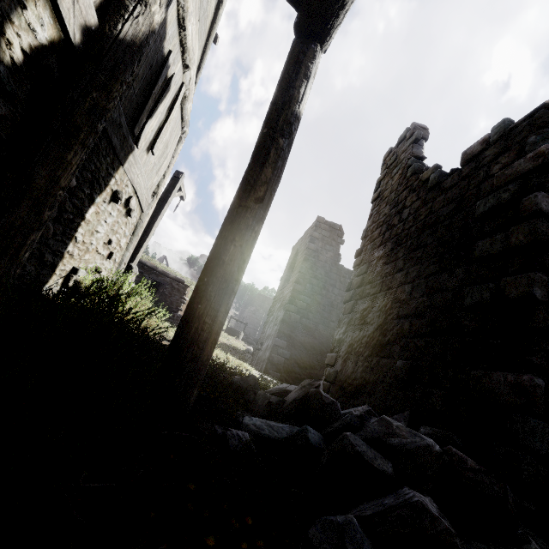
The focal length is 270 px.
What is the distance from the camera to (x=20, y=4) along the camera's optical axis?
192 cm

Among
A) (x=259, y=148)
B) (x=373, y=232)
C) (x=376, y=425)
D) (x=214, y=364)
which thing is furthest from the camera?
(x=373, y=232)

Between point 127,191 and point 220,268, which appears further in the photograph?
point 127,191

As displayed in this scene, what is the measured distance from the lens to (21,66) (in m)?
2.12

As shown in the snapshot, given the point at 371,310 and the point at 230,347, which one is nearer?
the point at 371,310

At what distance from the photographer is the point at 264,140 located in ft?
10.2

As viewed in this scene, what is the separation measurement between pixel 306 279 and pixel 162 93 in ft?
42.3

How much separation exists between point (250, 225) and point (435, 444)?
2708 mm

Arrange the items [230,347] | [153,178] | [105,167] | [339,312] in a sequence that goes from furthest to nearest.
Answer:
[230,347] > [339,312] > [153,178] > [105,167]

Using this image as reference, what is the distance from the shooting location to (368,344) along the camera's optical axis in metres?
6.61

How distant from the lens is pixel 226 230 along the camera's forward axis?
2.90m

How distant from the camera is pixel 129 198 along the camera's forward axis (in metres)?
5.71

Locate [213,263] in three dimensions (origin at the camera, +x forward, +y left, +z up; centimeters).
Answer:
(281, 63, 11)

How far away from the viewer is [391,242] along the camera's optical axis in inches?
299

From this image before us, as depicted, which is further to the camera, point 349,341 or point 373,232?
point 373,232

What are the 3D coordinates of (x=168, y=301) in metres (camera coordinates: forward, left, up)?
(17.09, 6.60, -1.68)

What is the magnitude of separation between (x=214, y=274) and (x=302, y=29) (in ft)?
10.9

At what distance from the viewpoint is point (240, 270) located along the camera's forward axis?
2922 millimetres

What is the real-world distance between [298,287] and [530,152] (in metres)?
12.7

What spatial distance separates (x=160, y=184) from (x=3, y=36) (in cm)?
576

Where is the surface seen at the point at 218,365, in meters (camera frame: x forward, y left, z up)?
(5.52, 1.13, -1.84)

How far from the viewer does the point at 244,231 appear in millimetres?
2895

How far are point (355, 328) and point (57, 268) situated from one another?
671 centimetres
